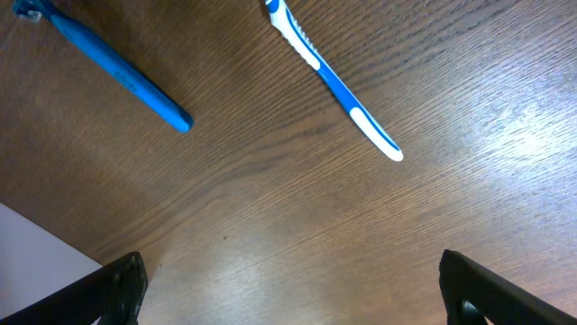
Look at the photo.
[request] If a bug swapped left and right in a detector, which object would it wrongly call the right one, the blue razor at (111, 62) or the blue-and-white toothbrush at (283, 21)?
[reply] the blue razor
[request] If crop_x is updated from the blue razor at (111, 62)'s center x to the blue-and-white toothbrush at (283, 21)'s center x, does the crop move toward the right or left?
[reply] right
